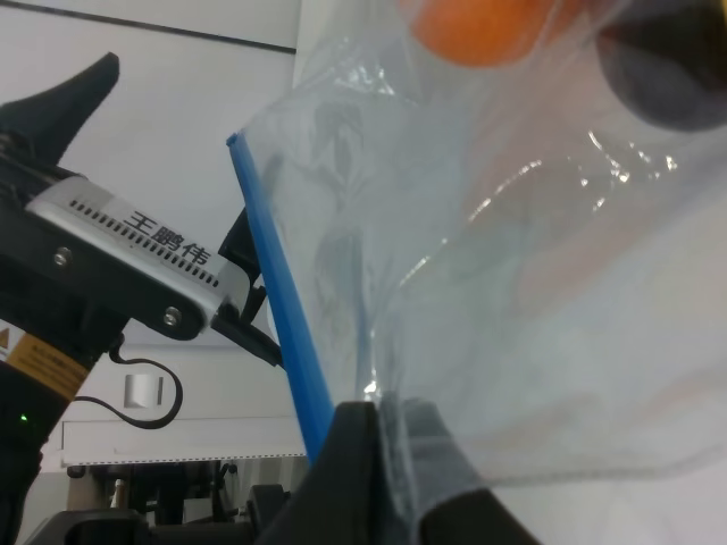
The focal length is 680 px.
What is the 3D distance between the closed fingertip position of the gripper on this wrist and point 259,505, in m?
0.51

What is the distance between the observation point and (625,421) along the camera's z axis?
26.6 cm

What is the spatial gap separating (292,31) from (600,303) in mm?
545

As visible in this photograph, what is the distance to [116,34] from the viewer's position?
68.5cm

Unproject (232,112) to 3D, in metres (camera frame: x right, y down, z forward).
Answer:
(-0.143, -0.182, 0.760)

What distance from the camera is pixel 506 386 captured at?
0.991ft

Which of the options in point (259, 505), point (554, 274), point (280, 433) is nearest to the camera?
point (554, 274)

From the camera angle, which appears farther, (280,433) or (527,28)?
(280,433)

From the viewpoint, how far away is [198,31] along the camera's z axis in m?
0.70

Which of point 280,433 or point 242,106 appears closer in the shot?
point 242,106

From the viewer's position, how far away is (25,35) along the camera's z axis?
655mm

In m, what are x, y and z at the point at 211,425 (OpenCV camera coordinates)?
(-0.241, 0.239, 1.109)

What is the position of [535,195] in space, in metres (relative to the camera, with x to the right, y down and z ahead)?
(0.084, -0.039, 0.331)

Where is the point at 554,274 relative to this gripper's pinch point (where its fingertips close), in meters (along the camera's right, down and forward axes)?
(0.083, -0.032, 0.193)

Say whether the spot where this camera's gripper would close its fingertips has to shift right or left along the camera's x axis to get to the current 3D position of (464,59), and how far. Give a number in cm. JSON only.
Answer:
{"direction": "right", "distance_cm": 5.0}

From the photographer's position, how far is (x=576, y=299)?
0.988ft

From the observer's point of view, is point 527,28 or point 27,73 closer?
point 527,28

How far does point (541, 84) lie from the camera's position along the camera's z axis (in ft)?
1.10

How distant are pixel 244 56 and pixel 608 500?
0.60 m

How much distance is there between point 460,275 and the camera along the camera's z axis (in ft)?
1.09

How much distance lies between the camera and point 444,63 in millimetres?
380

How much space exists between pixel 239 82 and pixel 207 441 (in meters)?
0.62

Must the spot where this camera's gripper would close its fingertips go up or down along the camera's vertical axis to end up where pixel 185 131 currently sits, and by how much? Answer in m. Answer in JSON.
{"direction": "up", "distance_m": 0.190}

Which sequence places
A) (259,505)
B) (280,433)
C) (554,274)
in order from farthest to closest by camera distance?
(280,433)
(259,505)
(554,274)

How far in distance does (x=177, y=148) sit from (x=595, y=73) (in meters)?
0.55

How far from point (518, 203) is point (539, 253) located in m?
0.03

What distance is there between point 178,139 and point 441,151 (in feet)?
1.50
